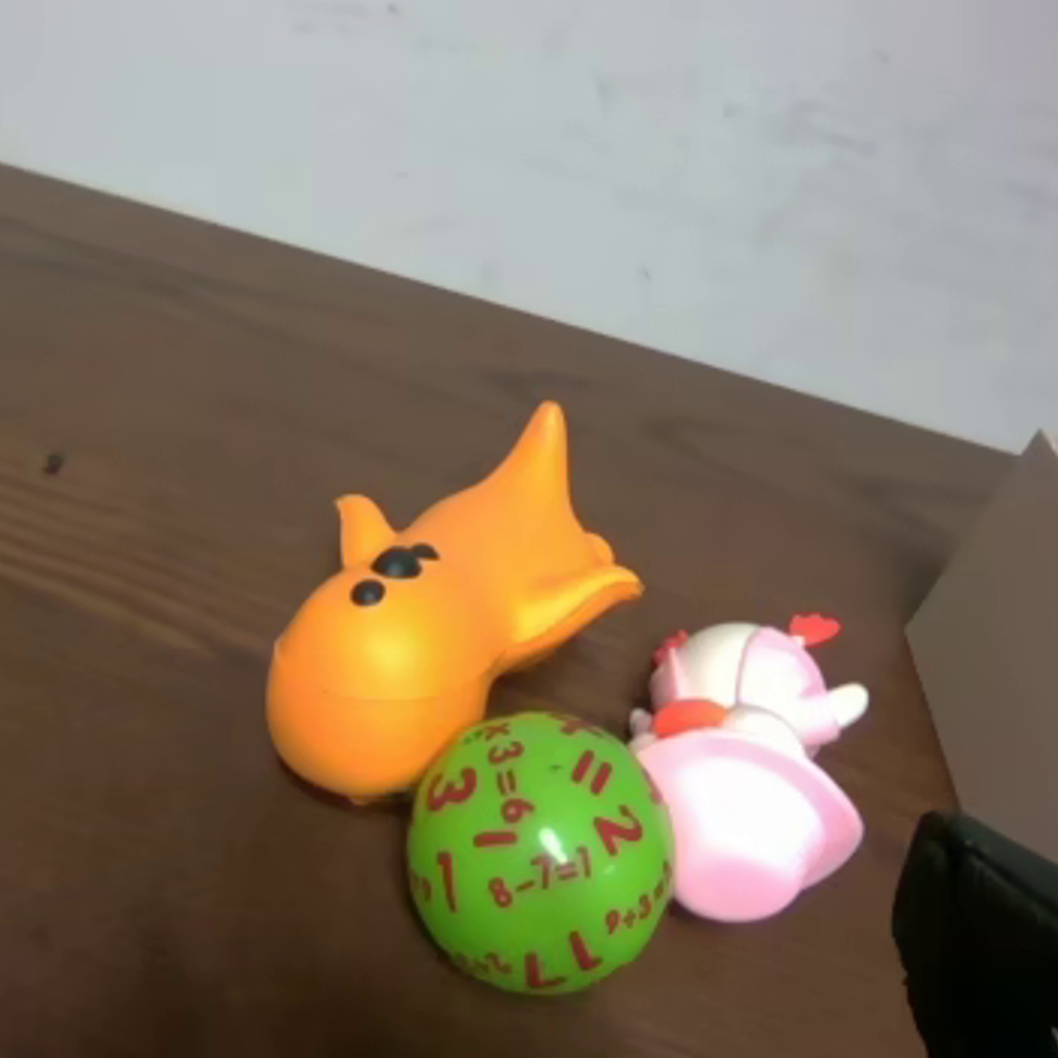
1. Hey, how wide's the green ball at (x=541, y=821) in centimetres?
Around 6.1 cm
2. how far is it the pink toy at (x=767, y=827) to the green ball at (x=541, y=821)
Measure in centimetres.
Around 7.2 cm
3. Is the green ball at (x=541, y=821) or the fish at (x=459, y=595) the nearer one?
The green ball
